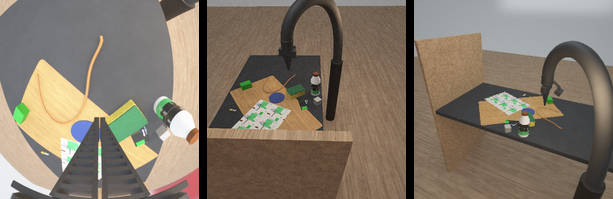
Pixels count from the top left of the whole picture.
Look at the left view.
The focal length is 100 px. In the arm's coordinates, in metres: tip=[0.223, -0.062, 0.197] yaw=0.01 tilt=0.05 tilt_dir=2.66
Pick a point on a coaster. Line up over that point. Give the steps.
Coaster: pixel (81, 129)
Going straight down, the gripper lands at: (101, 91)
Gap right in the picture ≈ -0.058 m
Gap up in the picture ≈ -0.114 m
Picture right, in the arm's axes = (cos(yaw), sin(yaw)) = (cos(0.01), sin(0.01)) = (1.000, 0.010)
Picture up, in the arm's axes = (-sin(yaw), cos(yaw)) = (-0.010, 1.000)
Move = gap right × picture right + gap up × picture up = -0.058 × (1.000, 0.010) + (-0.114) × (-0.010, 1.000) = (-0.057, -0.115) m
Target = tip + move = (0.223, -0.062) + (-0.057, -0.115) = (0.166, -0.177) m
Distance to move = √((-0.057)² + (-0.115)²) = 0.128 m
Already lined up (within 0.02 m)? 0.128 ≥ 0.02, so no
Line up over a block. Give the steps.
Block: pixel (163, 132)
Going straight down, the gripper lands at: (101, 91)
Gap right in the picture ≈ 0.187 m
Gap up in the picture ≈ -0.115 m
Picture right, in the arm's axes = (cos(yaw), sin(yaw)) = (cos(0.01), sin(0.01)) = (1.000, 0.010)
Picture up, in the arm's axes = (-sin(yaw), cos(yaw)) = (-0.010, 1.000)
Move = gap right × picture right + gap up × picture up = 0.187 × (1.000, 0.010) + (-0.115) × (-0.010, 1.000) = (0.188, -0.113) m
Target = tip + move = (0.223, -0.062) + (0.188, -0.113) = (0.411, -0.175) m
Distance to move = √(0.188² + (-0.113)²) = 0.219 m
Already lined up (within 0.02 m)? 0.219 ≥ 0.02, so no
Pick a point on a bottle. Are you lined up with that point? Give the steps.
Bottle: pixel (176, 119)
Going straight down, the gripper lands at: (101, 91)
Gap right in the picture ≈ 0.148 m
Gap up in the picture ≈ -0.023 m
Picture right, in the arm's axes = (cos(yaw), sin(yaw)) = (cos(0.01), sin(0.01)) = (1.000, 0.010)
Picture up, in the arm's axes = (-sin(yaw), cos(yaw)) = (-0.010, 1.000)
Move = gap right × picture right + gap up × picture up = 0.148 × (1.000, 0.010) + (-0.023) × (-0.010, 1.000) = (0.148, -0.022) m
Target = tip + move = (0.223, -0.062) + (0.148, -0.022) = (0.371, -0.084) m
Distance to move = √(0.148² + (-0.022)²) = 0.150 m
Lined up (within 0.02 m)? 0.150 ≥ 0.02, so no
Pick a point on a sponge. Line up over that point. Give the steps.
Sponge: pixel (126, 120)
Going straight down, the gripper lands at: (101, 91)
Gap right in the picture ≈ 0.056 m
Gap up in the picture ≈ -0.057 m
Picture right, in the arm's axes = (cos(yaw), sin(yaw)) = (cos(0.01), sin(0.01)) = (1.000, 0.010)
Picture up, in the arm's axes = (-sin(yaw), cos(yaw)) = (-0.010, 1.000)
Move = gap right × picture right + gap up × picture up = 0.056 × (1.000, 0.010) + (-0.057) × (-0.010, 1.000) = (0.057, -0.056) m
Target = tip + move = (0.223, -0.062) + (0.057, -0.056) = (0.280, -0.118) m
Distance to move = √(0.057² + (-0.056)²) = 0.080 m
Already lined up (within 0.02 m)? 0.080 ≥ 0.02, so no
